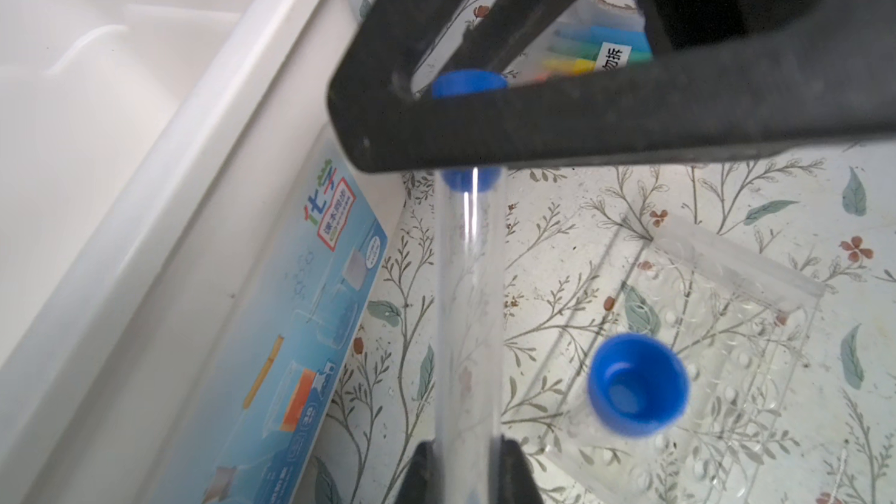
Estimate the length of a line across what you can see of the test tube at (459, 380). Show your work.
Physical size ≈ 1.4 cm
Opposite edges: (435, 380), (501, 381)
Size in pixels = sqrt((501 - 435)^2 + (381 - 380)^2) = 66 px
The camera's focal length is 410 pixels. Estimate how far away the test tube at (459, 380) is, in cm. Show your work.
Depth = focal length * physical size / size in pixels = 410 * 1.4 / 66 = 8.7 cm
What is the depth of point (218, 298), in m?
0.13
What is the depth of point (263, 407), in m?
0.17
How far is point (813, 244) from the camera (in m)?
0.23
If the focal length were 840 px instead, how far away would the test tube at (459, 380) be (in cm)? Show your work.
Depth = focal length * physical size / size in pixels = 840 * 1.4 / 66 = 17.8 cm
